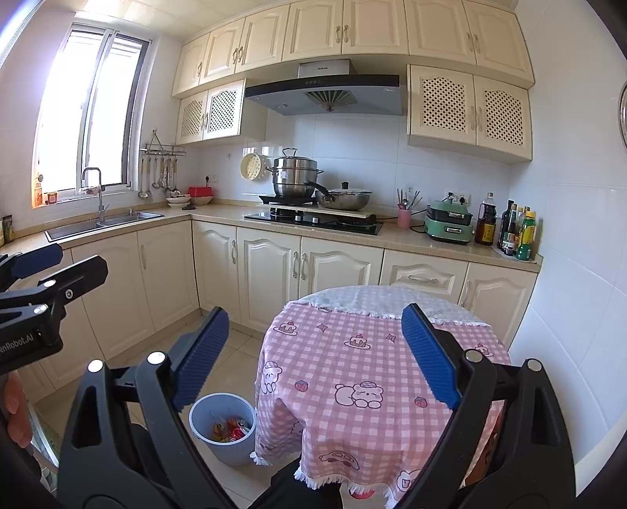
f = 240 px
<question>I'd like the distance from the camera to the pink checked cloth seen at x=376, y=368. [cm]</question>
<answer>39.6 centimeters</answer>
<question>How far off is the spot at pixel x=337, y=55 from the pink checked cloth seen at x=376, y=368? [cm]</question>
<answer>143.5 centimeters</answer>
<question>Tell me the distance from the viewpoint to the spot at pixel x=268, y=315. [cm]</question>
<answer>138.7 centimeters</answer>
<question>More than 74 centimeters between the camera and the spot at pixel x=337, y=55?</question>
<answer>Yes</answer>
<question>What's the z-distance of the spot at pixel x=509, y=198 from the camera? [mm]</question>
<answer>1210 millimeters</answer>
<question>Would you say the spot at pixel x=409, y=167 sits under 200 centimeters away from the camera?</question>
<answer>Yes</answer>
